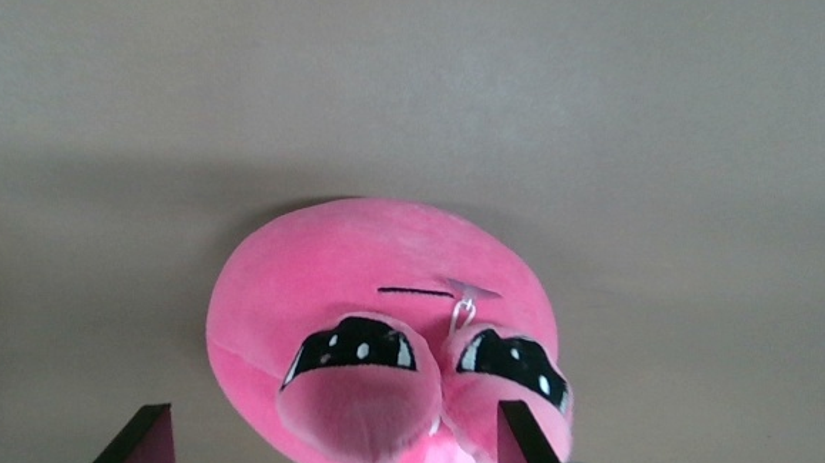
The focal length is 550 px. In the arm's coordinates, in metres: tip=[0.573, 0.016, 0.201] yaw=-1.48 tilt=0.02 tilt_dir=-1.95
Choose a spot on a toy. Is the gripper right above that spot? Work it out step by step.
Toy: pixel (369, 281)
Spot straight below the gripper: (338, 380)
Error right in the picture ≈ 0.012 m
Error up in the picture ≈ 0.019 m
Picture right, in the arm's axes = (cos(yaw), sin(yaw)) = (cos(-1.48), sin(-1.48)) = (0.091, -0.996)
Picture up, in the arm's axes = (-sin(yaw), cos(yaw)) = (0.996, 0.091)
Move = error right × picture right + error up × picture up = 0.012 × (0.091, -0.996) + 0.019 × (0.996, 0.091) = (0.020, -0.010) m
Goal = tip + move = (0.573, 0.016) + (0.020, -0.010) = (0.593, 0.006) m
Length of the move = √(0.020² + (-0.010)²) = 0.022 m
Lined up (within 0.02 m)? 0.022 ≥ 0.02, so no
